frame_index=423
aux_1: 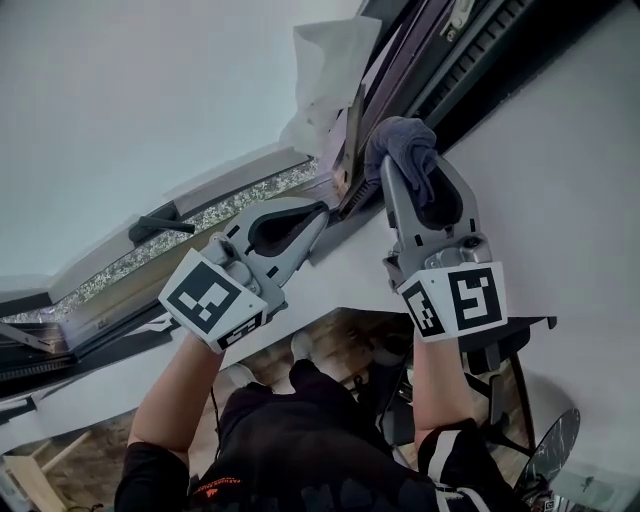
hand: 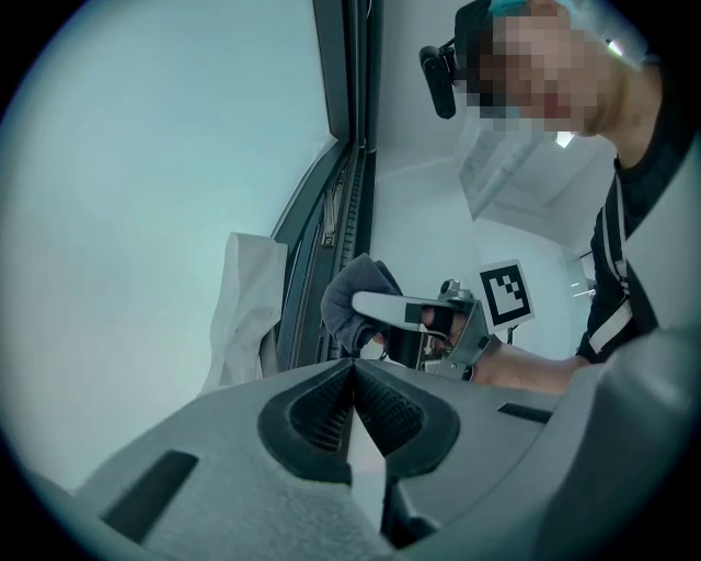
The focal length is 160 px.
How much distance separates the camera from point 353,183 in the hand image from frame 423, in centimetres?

31.9 cm.

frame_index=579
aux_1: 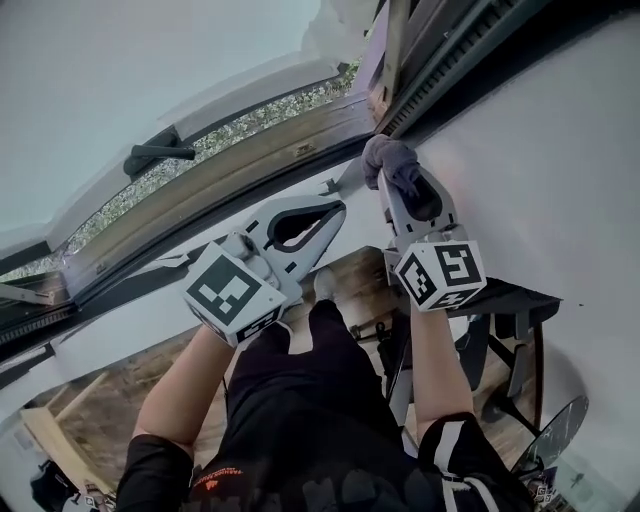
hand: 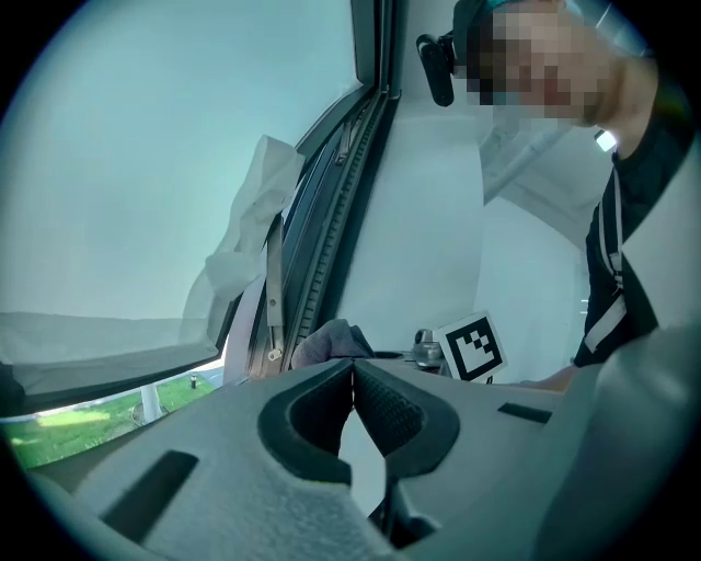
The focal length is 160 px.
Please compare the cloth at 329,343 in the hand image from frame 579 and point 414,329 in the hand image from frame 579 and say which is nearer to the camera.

The cloth at 329,343 in the hand image from frame 579 is in front.

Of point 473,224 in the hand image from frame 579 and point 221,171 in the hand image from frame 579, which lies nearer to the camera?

Pretty sure it's point 221,171 in the hand image from frame 579.

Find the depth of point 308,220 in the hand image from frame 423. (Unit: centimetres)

Around 28.7 cm.

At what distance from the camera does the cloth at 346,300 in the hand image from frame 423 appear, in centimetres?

Estimated at 18.3 cm.

